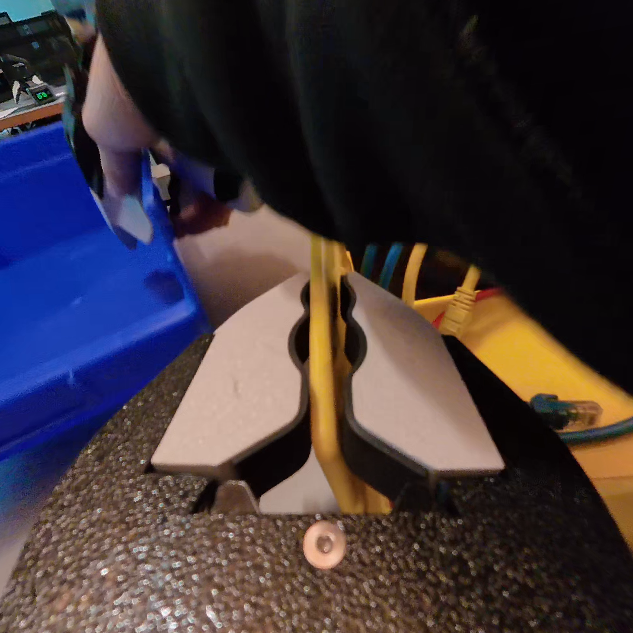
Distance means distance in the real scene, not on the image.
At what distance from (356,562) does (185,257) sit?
1.109 feet

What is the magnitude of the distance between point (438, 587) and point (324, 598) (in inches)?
0.58

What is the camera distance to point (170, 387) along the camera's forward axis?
80 millimetres

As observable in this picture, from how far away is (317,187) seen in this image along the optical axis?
87mm

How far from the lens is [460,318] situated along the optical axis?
0.192m

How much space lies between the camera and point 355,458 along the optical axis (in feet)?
0.243

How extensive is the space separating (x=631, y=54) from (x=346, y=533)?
0.208 ft

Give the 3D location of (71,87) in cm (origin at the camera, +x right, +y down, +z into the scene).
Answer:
(-13.2, -12.4, 18.9)

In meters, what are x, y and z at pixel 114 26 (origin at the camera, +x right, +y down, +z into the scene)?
(-0.060, -0.087, 0.103)

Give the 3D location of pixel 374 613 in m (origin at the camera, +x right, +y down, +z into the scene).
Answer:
(0.007, 0.036, 0.044)

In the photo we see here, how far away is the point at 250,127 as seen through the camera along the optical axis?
8.1 cm

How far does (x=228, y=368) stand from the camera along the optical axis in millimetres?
84

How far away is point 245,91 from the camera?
7.6 centimetres

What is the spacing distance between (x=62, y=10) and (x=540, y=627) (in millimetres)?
334

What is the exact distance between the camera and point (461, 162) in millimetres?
40

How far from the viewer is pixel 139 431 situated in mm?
71

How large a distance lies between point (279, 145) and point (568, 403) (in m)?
0.174

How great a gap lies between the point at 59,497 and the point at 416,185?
0.076 m
